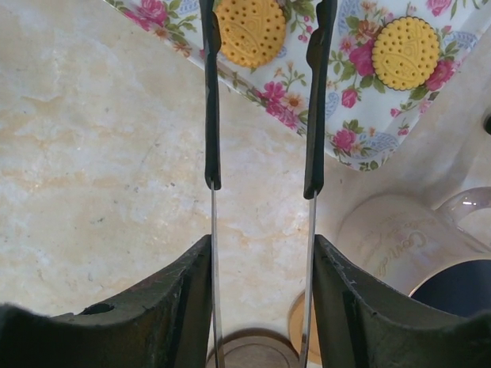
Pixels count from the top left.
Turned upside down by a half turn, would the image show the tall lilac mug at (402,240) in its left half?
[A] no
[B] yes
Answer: [B]
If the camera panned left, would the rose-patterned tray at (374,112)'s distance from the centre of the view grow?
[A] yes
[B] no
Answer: [A]
